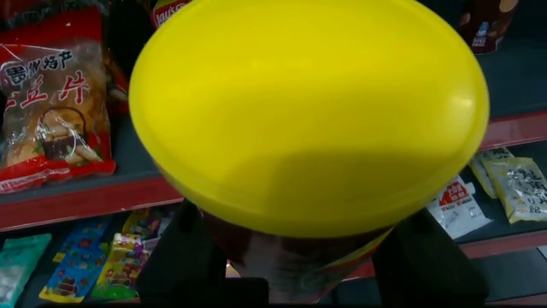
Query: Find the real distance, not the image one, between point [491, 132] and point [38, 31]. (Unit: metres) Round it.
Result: Looks like 0.65 metres.
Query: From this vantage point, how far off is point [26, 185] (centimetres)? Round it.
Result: Point [26, 185] sits about 38 centimetres away.
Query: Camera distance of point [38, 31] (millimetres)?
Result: The camera is 420 millimetres from point [38, 31].
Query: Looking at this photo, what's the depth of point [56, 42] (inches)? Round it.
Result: Its depth is about 16 inches.
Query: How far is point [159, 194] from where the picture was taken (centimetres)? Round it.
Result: It's about 35 centimetres away.
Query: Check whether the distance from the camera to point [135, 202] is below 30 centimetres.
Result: No.
